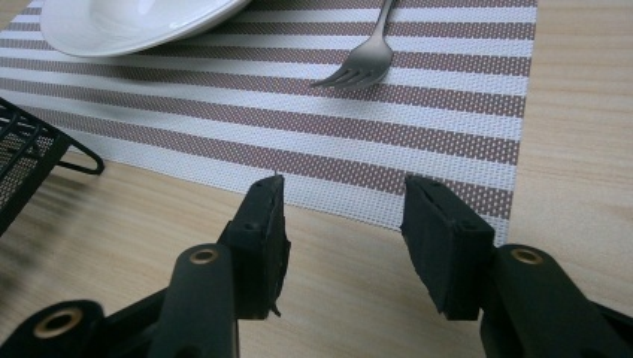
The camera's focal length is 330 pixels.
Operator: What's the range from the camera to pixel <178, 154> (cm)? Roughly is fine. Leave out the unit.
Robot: 17
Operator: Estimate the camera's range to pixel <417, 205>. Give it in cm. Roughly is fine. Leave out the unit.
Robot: 9
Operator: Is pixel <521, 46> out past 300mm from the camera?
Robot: no
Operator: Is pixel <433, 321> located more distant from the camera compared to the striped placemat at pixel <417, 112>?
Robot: no
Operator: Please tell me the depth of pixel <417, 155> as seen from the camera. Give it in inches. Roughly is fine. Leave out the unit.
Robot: 5
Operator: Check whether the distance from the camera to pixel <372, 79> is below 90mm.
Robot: no
